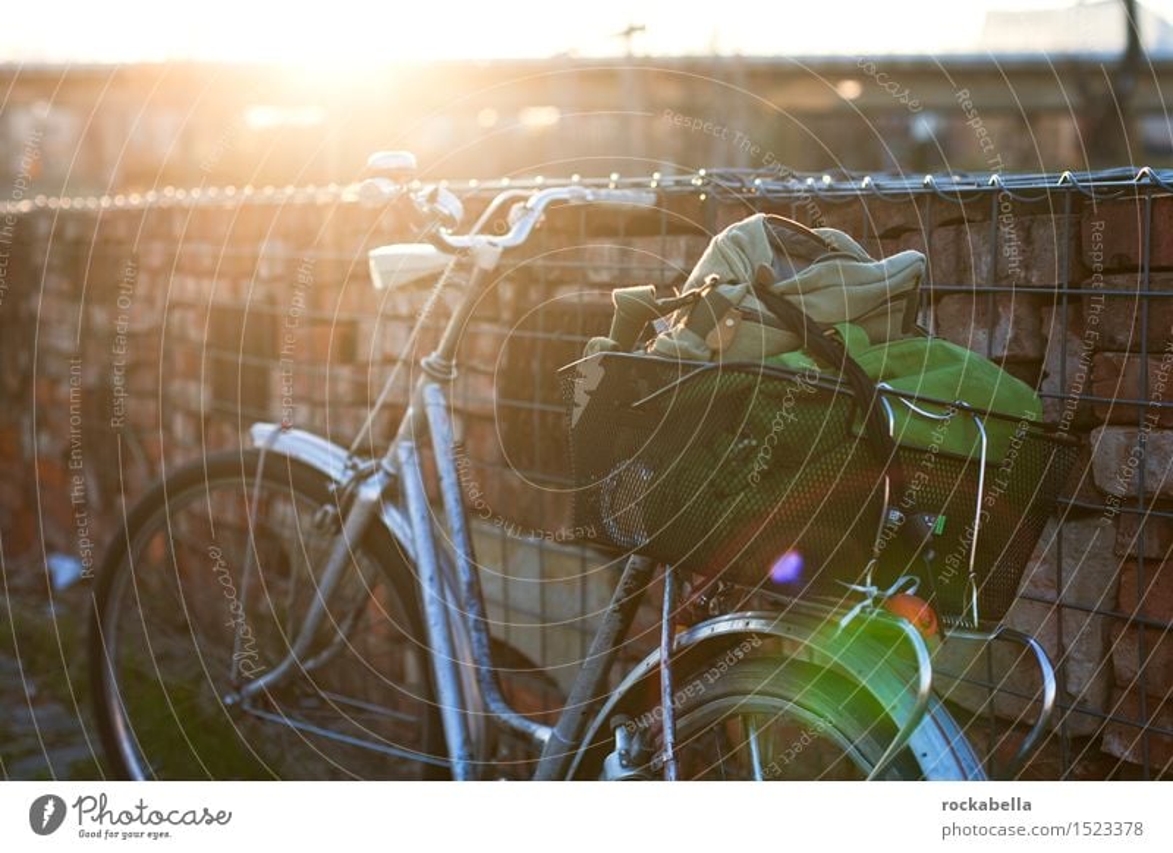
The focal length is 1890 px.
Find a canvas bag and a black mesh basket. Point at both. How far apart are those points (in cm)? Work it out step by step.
Canvas bag: at (789, 276), depth ≈ 159.7 cm
Black mesh basket: at (792, 485), depth ≈ 153.5 cm
Offset in the image plane ≈ 17.5 cm
Depth offset = 159.7 - 153.5 = 6.2 cm
Total distance = sqrt(offset in the image plane^2 + depth offset^2) = sqrt(17.5^2 + 6.2^2) = 18.6 cm
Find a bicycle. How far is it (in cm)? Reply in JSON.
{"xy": [398, 614], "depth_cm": 214.1}
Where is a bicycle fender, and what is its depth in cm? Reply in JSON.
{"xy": [821, 652], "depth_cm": 162.4}
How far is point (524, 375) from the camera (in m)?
2.234
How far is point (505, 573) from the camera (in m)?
2.312
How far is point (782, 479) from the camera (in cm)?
153.9
